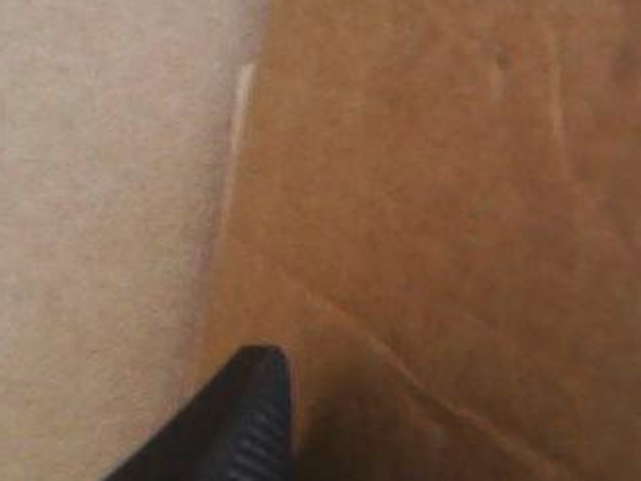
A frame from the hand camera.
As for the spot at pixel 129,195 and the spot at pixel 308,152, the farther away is the spot at pixel 129,195.
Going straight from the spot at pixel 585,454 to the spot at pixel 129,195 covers 12 cm.
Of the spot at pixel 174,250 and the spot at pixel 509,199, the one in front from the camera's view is the spot at pixel 509,199.
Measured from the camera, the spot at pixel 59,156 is 18 cm away.
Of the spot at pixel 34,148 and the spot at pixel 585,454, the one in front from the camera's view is the spot at pixel 585,454.
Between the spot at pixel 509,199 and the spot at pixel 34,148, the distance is 11 cm.
